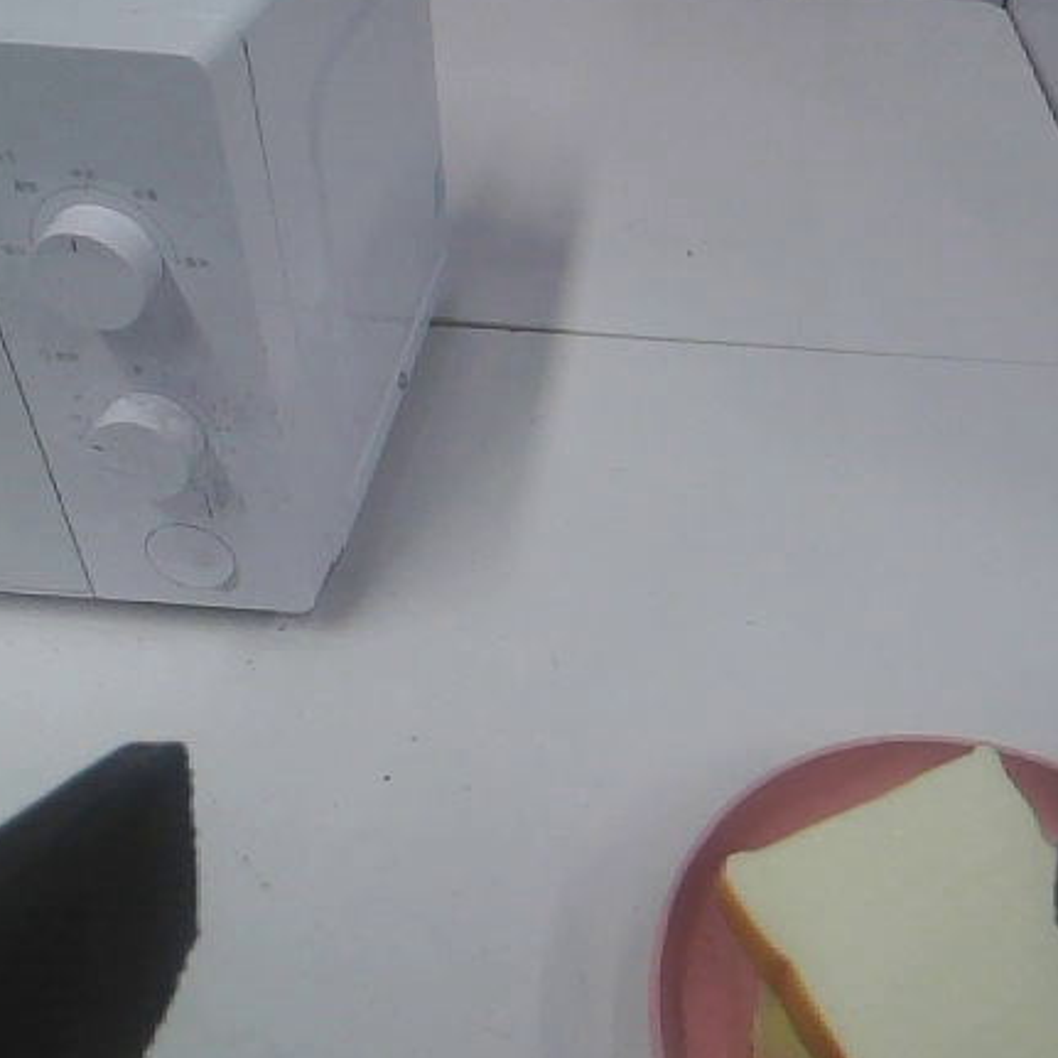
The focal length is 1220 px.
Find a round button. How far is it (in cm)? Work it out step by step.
Pixel: (190, 553)
Edge pixels: (149, 542), (235, 571)
Size in pixels = √((235 − 149)² + (571 − 542)²) = 91 px
Actual size ≈ 3.5 cm
Distance from the camera = focal length × actual size ÷ size in pixels = 1220 × 3.5 ÷ 91 = 46.9 cm
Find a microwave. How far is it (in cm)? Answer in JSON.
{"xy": [146, 231], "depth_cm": 39.4}
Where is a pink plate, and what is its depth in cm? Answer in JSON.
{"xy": [703, 983], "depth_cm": 40.5}
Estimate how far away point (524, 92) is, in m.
0.941
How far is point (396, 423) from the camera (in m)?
0.635
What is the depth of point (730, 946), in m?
0.414
